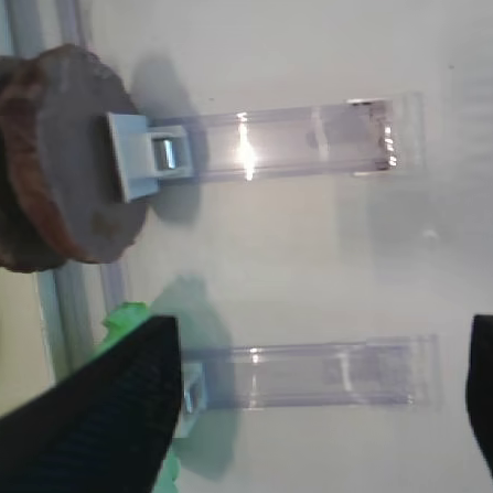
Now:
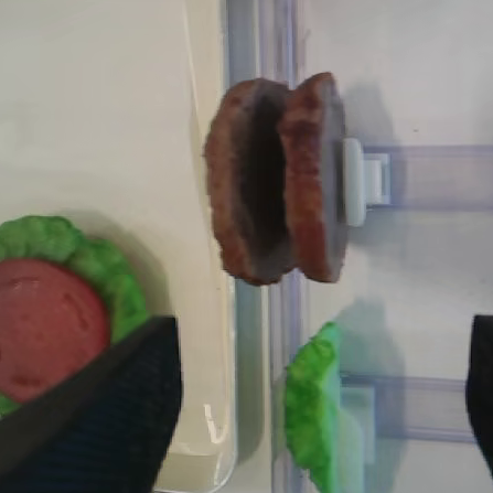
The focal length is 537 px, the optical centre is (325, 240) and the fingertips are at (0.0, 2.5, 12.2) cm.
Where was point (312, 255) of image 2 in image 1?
[54, 236]
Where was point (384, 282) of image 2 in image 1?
[204, 256]
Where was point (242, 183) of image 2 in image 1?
out of view
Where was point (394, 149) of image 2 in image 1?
[191, 120]
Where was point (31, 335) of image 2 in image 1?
out of view
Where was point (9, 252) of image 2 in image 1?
out of view
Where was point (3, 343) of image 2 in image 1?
out of view
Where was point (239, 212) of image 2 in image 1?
out of view
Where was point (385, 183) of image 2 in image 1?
[180, 155]
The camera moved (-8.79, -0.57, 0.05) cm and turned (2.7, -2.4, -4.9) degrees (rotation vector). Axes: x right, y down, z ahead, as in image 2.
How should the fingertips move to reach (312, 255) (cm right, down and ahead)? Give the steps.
Same point in image 1: (54, 236)
Lens distortion: small
Corrected for the turn = (54, 236) rotated by (-2.7, 2.4, 4.9) degrees = (82, 239)
Shift in x = 82 - 312 = -230 px
Pixels from centre = 82 - 325 = -243 px
Depth = (focal length * move right - pixels from centre * move ahead) / shift = (537 * (-8.79) - (-243) * 0.05) / (-230) = (-4720.23 - (-12.15)) / (-230) = -4708.08 / (-230) = 20.5 cm
Right of the camera = (x - centre x) * depth / focal length = (312 - 325) * 20.5 / 537 = -0.5 cm
Down from the camera = (y - centre y) * depth / focal length = (255 - 240) * 20.5 / 537 = 0.6 cm
Offset = (right, down, depth) - fingertips = (-0.5, 0.6, 20.5) - (0.0, 2.5, 12.2) = (-0.5, -1.9, 8.3) cm
Would the fingertips close on that exact spot? no
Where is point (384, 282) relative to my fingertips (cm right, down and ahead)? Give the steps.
Same point in image 1: (204, 256)
Lens distortion: small
Corrected for the turn = (204, 256) rotated by (-2.7, 2.4, 4.9) degrees = (225, 272)
Shift in x = 225 - 384 = -159 px
Pixels from centre = 225 - 325 = -100 px
Depth = (focal length * move right - pixels from centre * move ahead) / shift = (537 * (-8.79) - (-100) * 0.05) / (-159) = (-4720.23 - (-5)) / (-159) = -4715.23 / (-159) = 29.7 cm
Right of the camera = (x - centre x) * depth / focal length = (384 - 325) * 29.7 / 537 = 3.3 cm
Down from the camera = (y - centre y) * depth / focal length = (282 - 240) * 29.7 / 537 = 2.3 cm
Offset = (right, down, depth) - fingertips = (3.3, 2.3, 29.7) - (0.0, 2.5, 12.2) = (3.3, -0.2, 17.5) cm
Would the fingertips close on that exact spot? no
